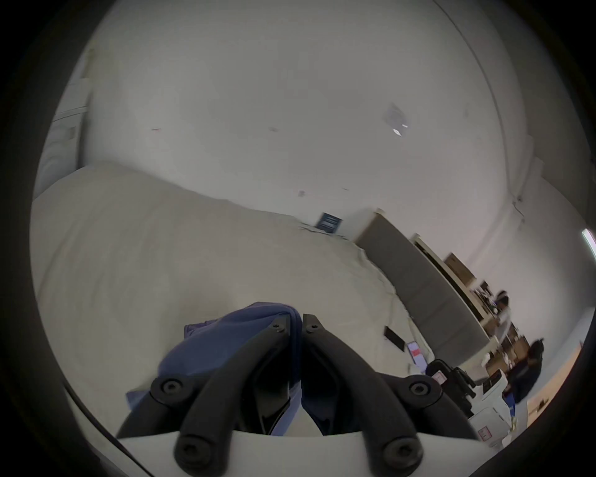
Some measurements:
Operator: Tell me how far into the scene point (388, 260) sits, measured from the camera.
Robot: 102.9 cm.
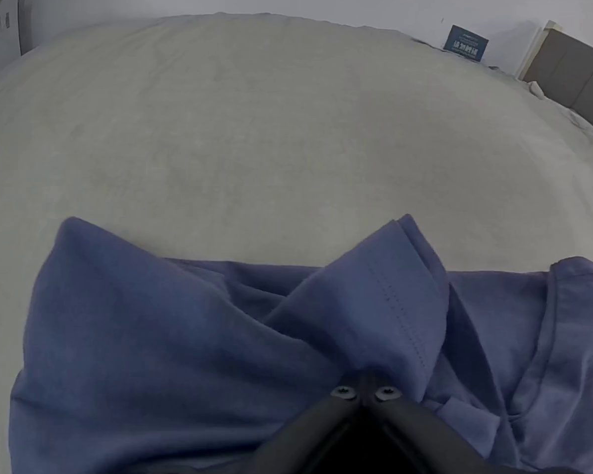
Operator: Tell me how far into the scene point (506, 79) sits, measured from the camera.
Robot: 66.8 cm.
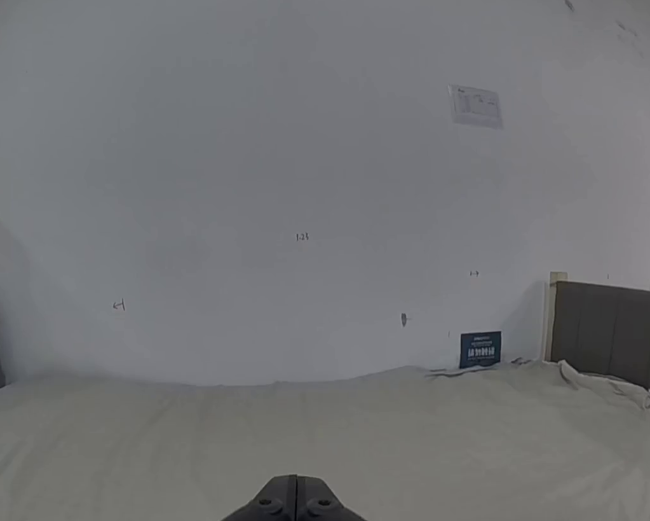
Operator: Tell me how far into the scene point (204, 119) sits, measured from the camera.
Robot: 114.5 cm.
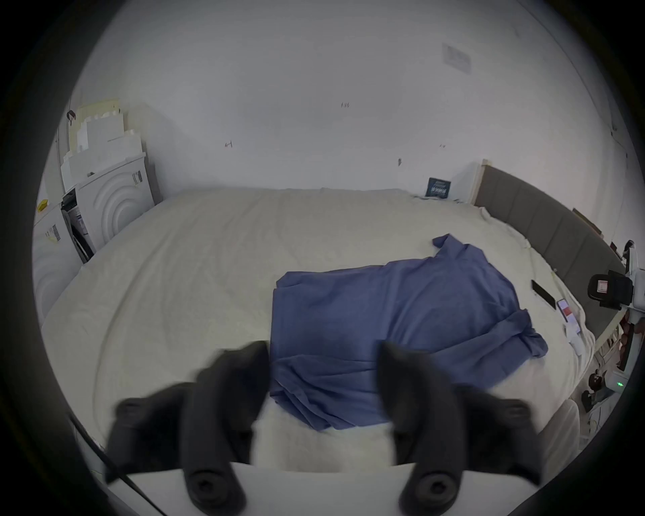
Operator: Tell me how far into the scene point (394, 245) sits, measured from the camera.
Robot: 53.3 cm.
